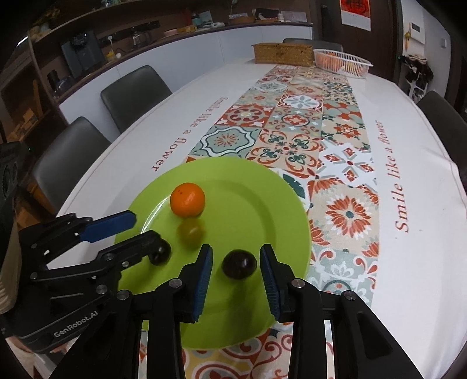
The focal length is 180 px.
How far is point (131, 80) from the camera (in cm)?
68.0
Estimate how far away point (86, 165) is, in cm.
54.9
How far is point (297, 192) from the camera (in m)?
0.202
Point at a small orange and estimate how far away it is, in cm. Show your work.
Location: (187, 198)
Edge pixels: (170, 200), (205, 200)
Span in pixels = 205 - 170 = 35 px
Real span ≈ 3.8 cm
Distance from the camera = focal length · real span / span in pixels = 180 · 3.8 / 35 = 19.5 cm
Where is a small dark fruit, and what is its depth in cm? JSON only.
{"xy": [161, 254], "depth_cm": 16.0}
